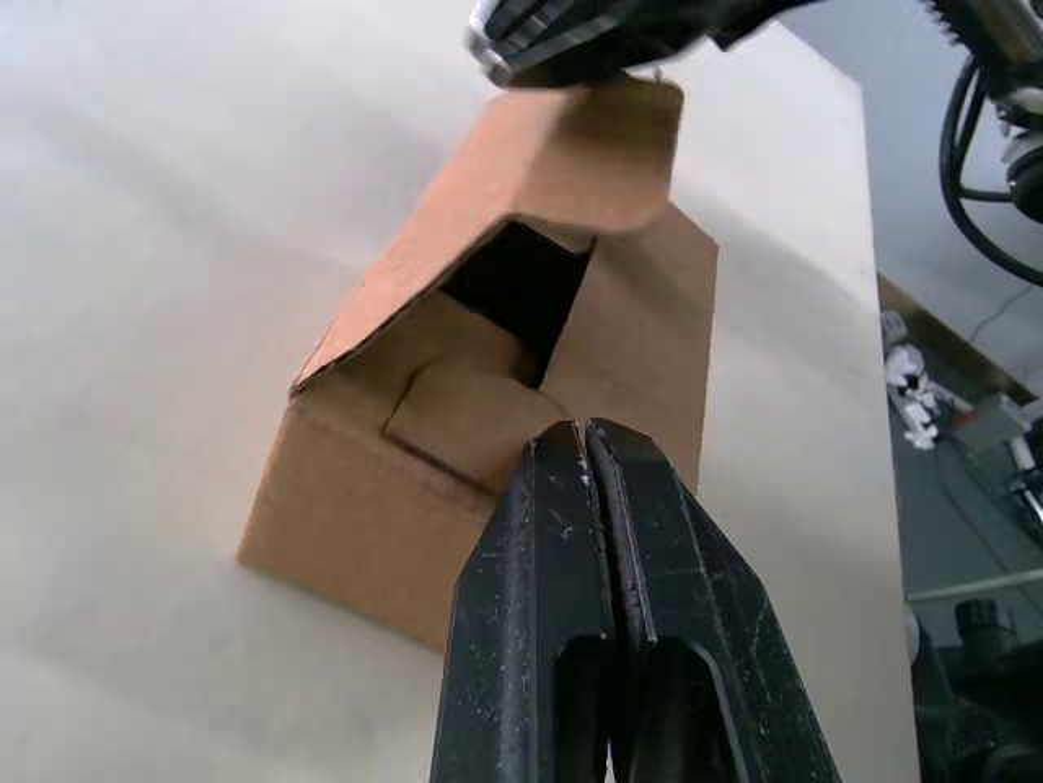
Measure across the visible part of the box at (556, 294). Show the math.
Real size ≈ 12.0 cm
Edge pixels: (403, 633), (652, 83)
Size in the image = √((652 − 403)² + (633 − 83)²) = 604 px
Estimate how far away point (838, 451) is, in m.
0.260
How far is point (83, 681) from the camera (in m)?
0.110
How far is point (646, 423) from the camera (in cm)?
12.1
